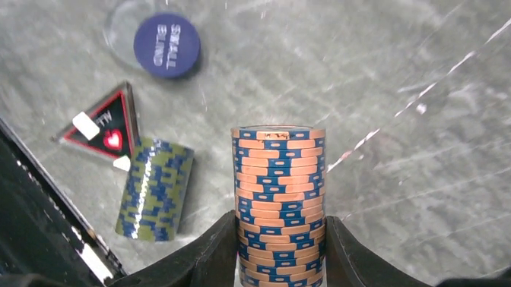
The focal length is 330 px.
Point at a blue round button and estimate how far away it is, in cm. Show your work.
Pixel: (166, 37)
Edges: (133, 45), (200, 45)
Apparent span = 200 − 133 = 67 px
Real span ≈ 4.8 cm
Depth = focal length × real span ÷ apparent span = 330 × 4.8 ÷ 67 = 23.6 cm
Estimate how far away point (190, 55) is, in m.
0.239
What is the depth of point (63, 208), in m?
0.248
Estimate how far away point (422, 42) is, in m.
0.257
